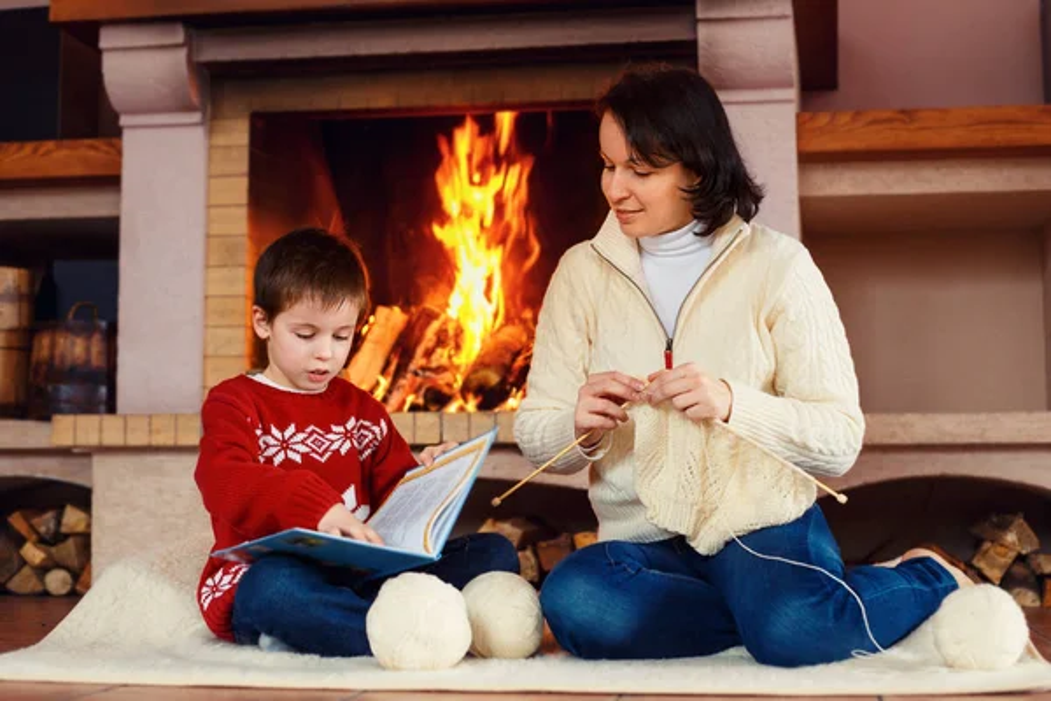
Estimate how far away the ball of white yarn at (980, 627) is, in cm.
132.2
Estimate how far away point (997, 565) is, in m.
2.44
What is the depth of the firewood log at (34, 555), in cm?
264.6
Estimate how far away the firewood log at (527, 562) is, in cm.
248.9
